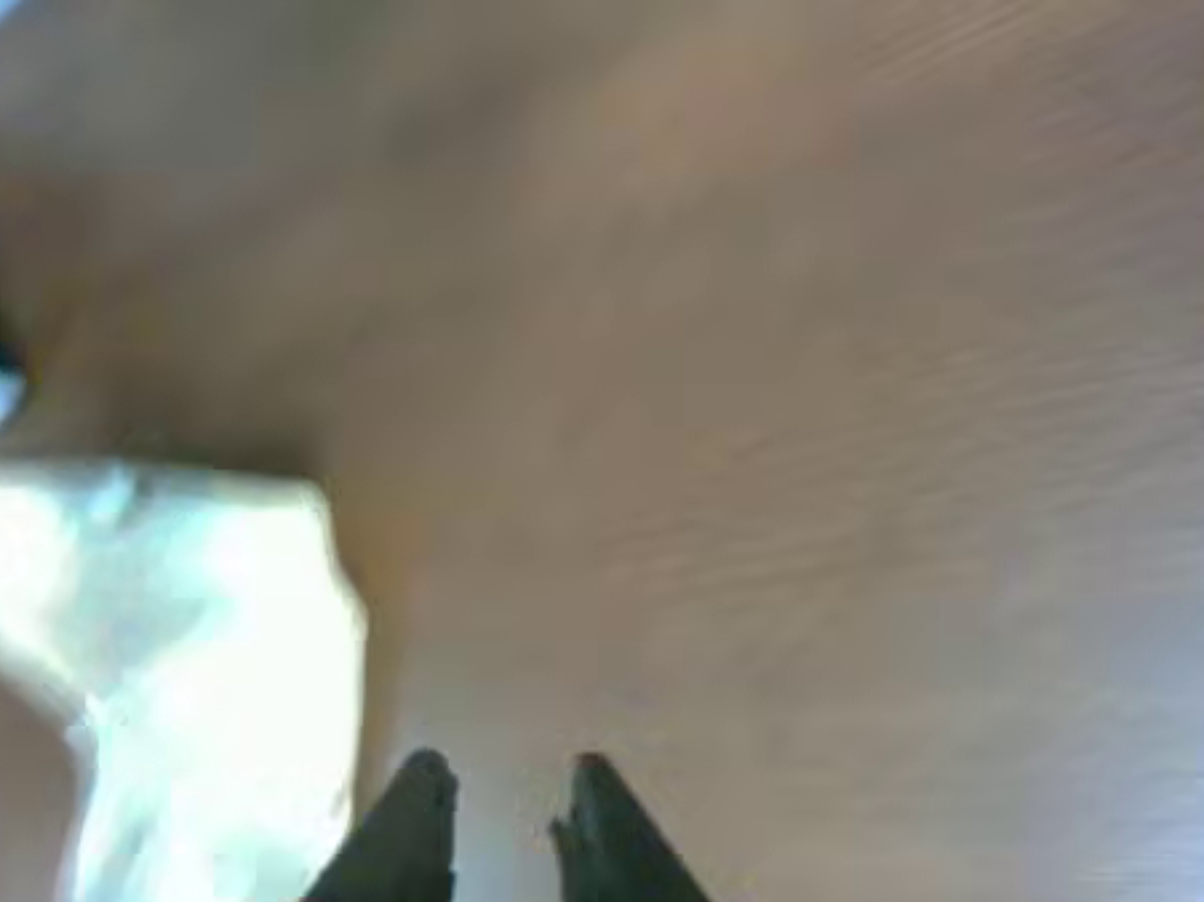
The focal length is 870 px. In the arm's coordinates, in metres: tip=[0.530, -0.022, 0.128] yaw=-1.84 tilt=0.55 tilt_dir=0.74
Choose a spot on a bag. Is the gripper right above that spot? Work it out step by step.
Bag: pixel (166, 641)
Going straight down, the gripper lands at: (759, 549)
Offset right in the image ≈ -0.199 m
Offset up in the image ≈ -0.053 m
Image right, in the arm's axes = (cos(yaw), sin(yaw)) = (cos(-1.84), sin(-1.84)) = (-0.266, -0.964)
Image up, in the arm's axes = (-sin(yaw), cos(yaw)) = (0.964, -0.266)
Move = offset right * image right + offset up * image up = -0.199 * (-0.266, -0.964) + (-0.053) * (0.964, -0.266) = (0.002, 0.206) m
New position = tip + move = (0.530, -0.022) + (0.002, 0.206) = (0.532, 0.184) m
Length of the move = sqrt(0.002^2 + 0.206^2) = 0.206 m
Lined up (within 0.02 m)? 0.206 >= 0.02, so no
